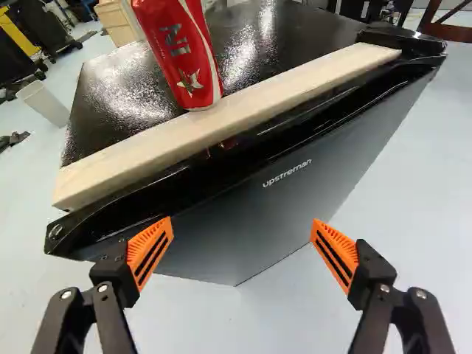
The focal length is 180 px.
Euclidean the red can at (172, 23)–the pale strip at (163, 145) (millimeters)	104
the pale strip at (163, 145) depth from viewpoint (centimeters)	18.7
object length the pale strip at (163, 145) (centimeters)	41.7
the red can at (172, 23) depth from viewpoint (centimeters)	13.9
